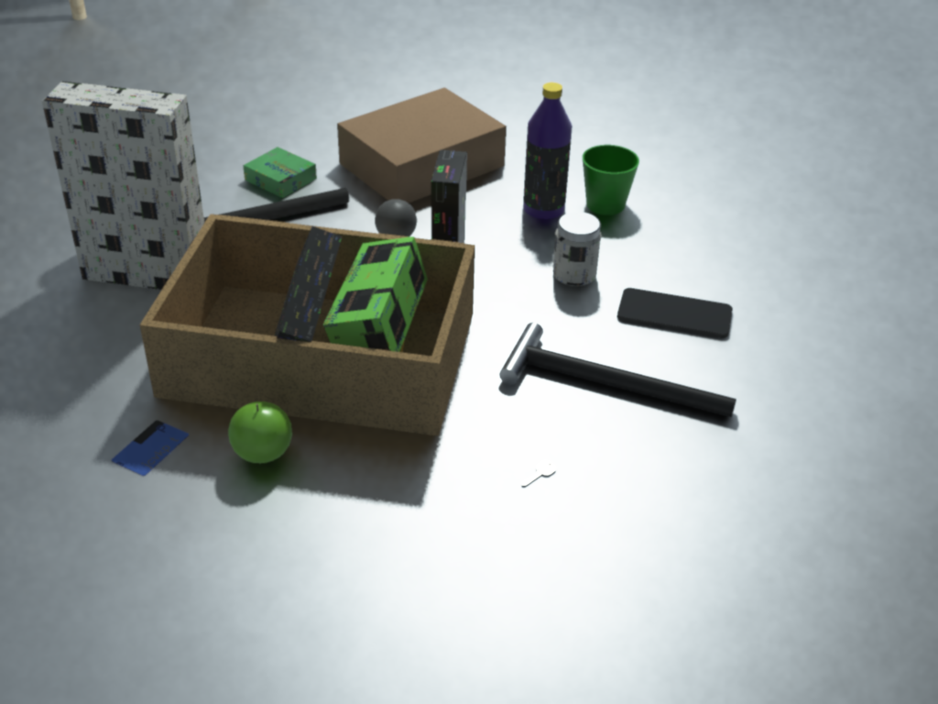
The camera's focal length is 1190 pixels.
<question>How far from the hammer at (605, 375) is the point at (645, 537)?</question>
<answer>It's about 0.27 metres.</answer>
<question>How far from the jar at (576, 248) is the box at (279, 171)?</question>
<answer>It's about 0.54 metres.</answer>
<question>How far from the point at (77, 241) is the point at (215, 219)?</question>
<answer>It's about 0.21 metres.</answer>
